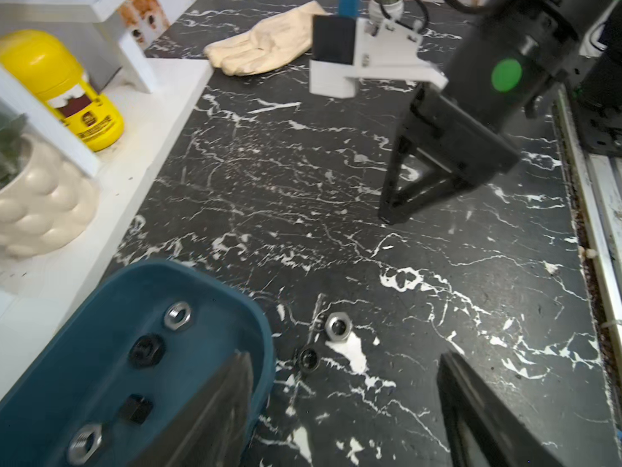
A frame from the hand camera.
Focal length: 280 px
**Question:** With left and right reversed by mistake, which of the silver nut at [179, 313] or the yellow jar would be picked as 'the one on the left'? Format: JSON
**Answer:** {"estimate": "the silver nut"}

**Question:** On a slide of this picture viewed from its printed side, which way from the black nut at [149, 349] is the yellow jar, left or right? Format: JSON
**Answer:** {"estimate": "left"}

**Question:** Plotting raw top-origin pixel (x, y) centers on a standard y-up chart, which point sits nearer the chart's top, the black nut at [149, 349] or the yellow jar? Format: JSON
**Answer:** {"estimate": "the black nut"}

